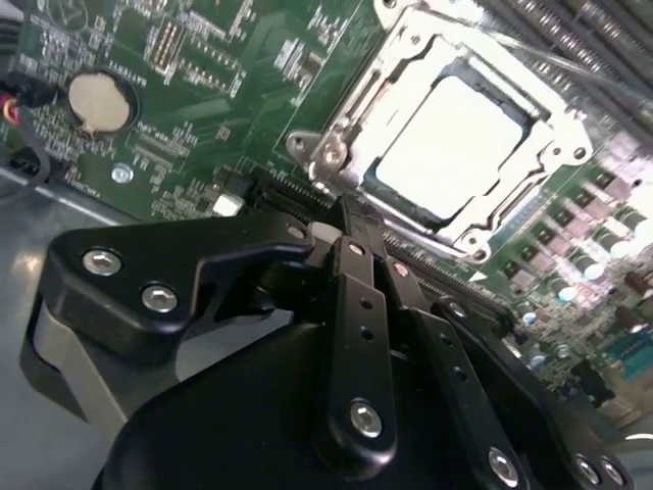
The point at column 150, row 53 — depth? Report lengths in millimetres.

136

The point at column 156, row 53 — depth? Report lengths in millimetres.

136

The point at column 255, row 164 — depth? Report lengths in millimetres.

157

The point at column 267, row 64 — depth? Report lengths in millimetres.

138

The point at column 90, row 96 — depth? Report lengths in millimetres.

137

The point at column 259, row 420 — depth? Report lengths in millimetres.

62

